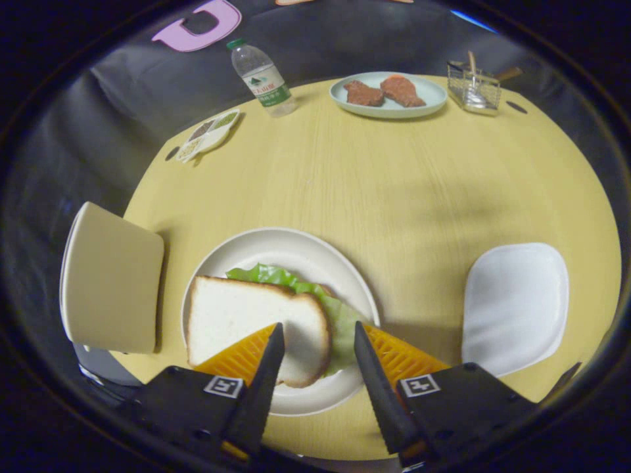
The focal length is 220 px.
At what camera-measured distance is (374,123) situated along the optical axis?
0.278m

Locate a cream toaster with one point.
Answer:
(110, 278)

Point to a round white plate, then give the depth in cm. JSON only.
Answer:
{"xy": [294, 253], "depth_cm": 20.9}

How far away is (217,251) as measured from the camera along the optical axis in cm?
21.6

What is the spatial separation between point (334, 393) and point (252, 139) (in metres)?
0.435

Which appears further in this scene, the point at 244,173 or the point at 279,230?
the point at 244,173

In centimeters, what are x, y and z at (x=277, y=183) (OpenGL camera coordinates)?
(-5.0, 8.0, -27.3)

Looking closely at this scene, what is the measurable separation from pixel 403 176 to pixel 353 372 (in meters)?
0.235

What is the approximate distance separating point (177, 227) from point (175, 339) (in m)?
0.198

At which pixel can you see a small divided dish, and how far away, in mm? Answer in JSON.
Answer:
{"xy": [209, 134], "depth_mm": 390}

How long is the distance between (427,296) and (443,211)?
0.102 meters

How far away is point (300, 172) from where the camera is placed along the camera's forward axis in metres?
0.271

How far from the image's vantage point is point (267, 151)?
12.38 inches

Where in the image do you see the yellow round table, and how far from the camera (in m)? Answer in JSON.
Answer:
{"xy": [412, 191], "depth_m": 0.214}

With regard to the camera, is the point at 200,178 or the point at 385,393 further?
the point at 200,178

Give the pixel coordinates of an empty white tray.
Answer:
(516,305)

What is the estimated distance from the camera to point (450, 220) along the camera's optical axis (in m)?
0.188

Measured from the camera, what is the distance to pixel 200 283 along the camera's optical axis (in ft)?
0.605

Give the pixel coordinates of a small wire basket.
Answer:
(473,89)

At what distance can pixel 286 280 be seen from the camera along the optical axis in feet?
0.603

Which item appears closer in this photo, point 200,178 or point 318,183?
point 318,183

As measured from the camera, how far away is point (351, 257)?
0.664 ft

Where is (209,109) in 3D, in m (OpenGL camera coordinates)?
(-0.361, 0.492, -0.535)
